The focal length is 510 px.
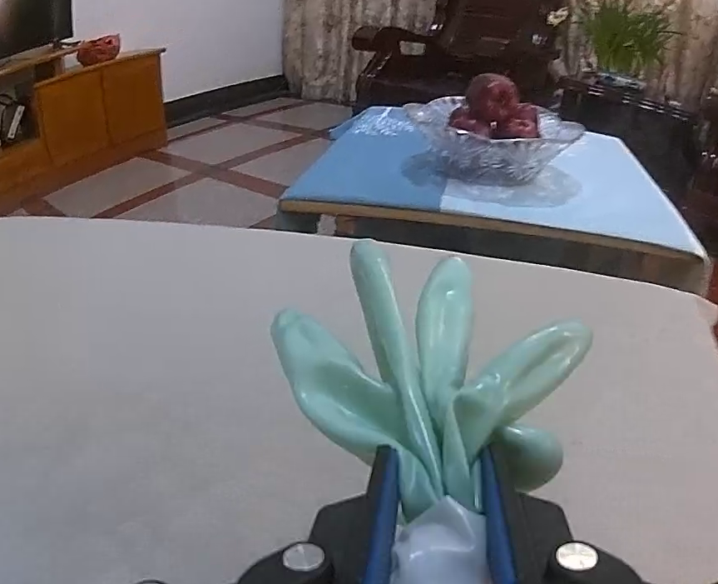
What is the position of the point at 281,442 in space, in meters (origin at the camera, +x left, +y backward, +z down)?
(0.053, -0.323, 0.097)

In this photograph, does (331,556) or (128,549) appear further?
(128,549)

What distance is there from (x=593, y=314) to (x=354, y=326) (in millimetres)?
219

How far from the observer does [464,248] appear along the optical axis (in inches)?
25.10

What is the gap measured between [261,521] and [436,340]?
0.194 m

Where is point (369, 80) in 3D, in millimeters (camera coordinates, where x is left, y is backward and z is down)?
(-26, -2416, -1058)

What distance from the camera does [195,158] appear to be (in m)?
2.563

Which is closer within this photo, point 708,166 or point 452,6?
point 708,166

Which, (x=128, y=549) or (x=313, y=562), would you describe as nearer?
(x=313, y=562)

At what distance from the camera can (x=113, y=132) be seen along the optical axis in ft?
8.357

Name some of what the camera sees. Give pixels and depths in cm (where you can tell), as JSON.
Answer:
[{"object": "blue-covered coffee table", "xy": [519, 192], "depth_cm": 69.1}, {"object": "pale green rubber glove", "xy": [427, 359]}, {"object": "glass fruit bowl", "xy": [492, 149]}, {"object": "white table", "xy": [61, 392], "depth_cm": 36.5}]

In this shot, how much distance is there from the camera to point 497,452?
0.358ft

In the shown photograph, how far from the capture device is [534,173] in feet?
2.306

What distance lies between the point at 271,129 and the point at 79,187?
1184 millimetres

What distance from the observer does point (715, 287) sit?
4.688 feet

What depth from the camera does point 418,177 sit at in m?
0.731

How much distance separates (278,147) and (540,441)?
2.692m

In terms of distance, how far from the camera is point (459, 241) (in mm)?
635
